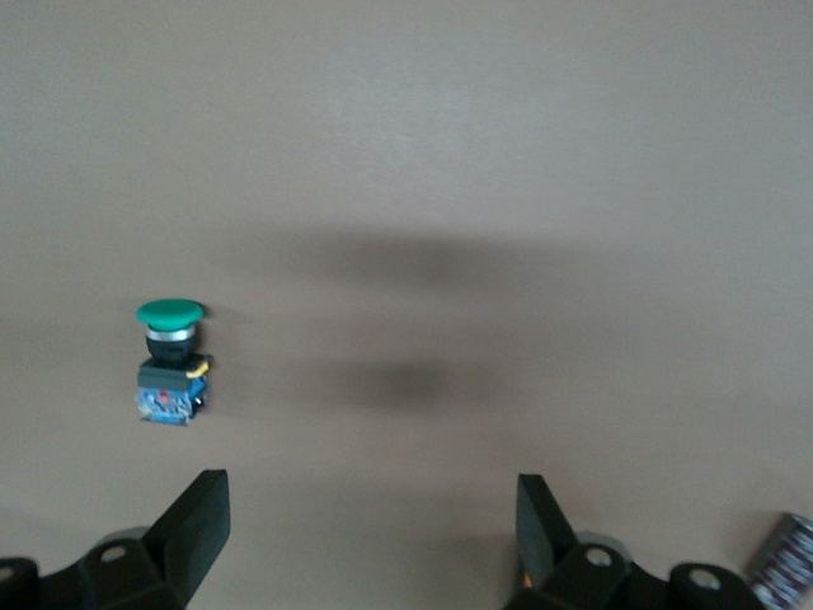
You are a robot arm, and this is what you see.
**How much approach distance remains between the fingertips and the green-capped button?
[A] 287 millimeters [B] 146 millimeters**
[B] 146 millimeters

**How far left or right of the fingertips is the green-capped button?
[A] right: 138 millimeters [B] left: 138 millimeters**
[B] left: 138 millimeters

